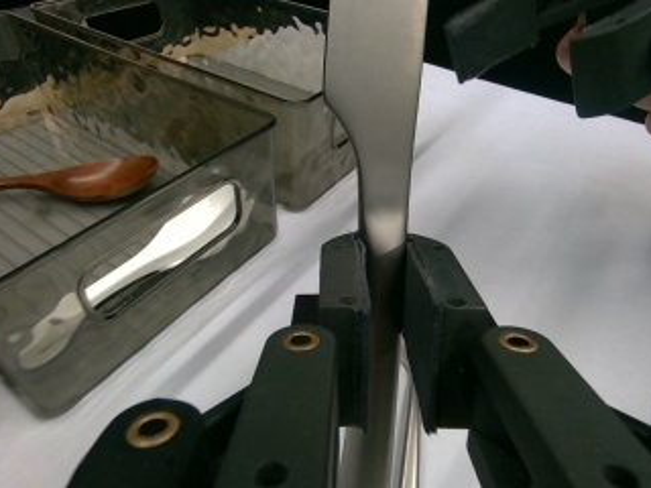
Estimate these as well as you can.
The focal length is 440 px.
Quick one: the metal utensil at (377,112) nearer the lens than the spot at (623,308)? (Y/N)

Y.

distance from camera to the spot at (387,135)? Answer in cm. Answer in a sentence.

The distance from the camera to the spot at (387,135) is 9.2 centimetres.

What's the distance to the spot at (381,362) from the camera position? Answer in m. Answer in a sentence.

From the viewpoint of this photo, the spot at (381,362) is 0.097 metres away.

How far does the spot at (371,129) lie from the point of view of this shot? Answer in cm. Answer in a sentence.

The spot at (371,129) appears at a camera distance of 9.3 centimetres.

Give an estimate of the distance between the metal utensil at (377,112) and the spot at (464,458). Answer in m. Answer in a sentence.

Measured point to point, the metal utensil at (377,112) and the spot at (464,458) are 0.152 metres apart.

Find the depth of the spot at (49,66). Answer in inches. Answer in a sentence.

From where the picture was taken, the spot at (49,66) is about 13.0 inches away.

